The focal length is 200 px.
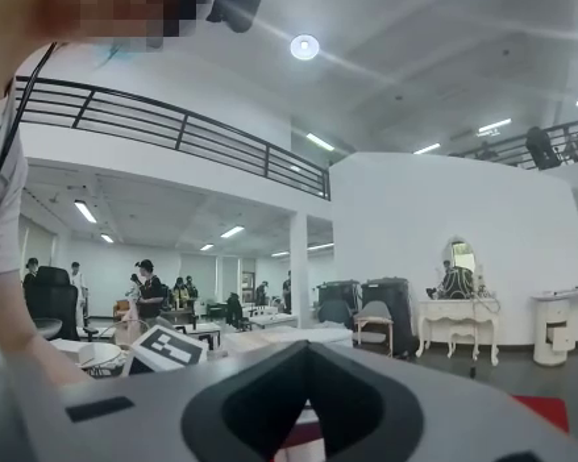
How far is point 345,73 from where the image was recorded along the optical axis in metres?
3.417

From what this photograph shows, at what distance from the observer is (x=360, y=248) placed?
3.085 m

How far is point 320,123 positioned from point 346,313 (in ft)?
14.427

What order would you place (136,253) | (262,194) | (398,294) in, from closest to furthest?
(398,294), (262,194), (136,253)

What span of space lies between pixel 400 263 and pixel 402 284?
47.5cm

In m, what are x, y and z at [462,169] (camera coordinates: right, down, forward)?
(2.264, -0.886, 2.017)

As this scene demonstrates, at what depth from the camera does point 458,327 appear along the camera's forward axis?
1.614 m

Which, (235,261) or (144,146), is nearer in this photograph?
(144,146)

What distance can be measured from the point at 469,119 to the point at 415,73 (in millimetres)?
2109

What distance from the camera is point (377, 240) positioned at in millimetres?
2870

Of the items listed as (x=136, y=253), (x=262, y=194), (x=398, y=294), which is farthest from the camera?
(x=136, y=253)

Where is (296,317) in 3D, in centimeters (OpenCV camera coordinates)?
(10.8, 144.3, 312.5)

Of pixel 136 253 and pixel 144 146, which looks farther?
pixel 136 253

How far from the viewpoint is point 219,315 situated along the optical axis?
4634 mm

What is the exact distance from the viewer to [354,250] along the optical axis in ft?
10.364

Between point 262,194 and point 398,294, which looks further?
point 262,194

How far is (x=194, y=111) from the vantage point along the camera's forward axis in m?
2.843

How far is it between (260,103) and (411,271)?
401.0 cm

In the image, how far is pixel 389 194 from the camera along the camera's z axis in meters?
2.846

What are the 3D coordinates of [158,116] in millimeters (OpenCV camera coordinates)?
(-1882, -1635, 2459)

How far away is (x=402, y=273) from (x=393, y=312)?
2.289ft

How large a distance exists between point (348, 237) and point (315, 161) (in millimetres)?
2143

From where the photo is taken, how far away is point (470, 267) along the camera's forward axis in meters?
1.759
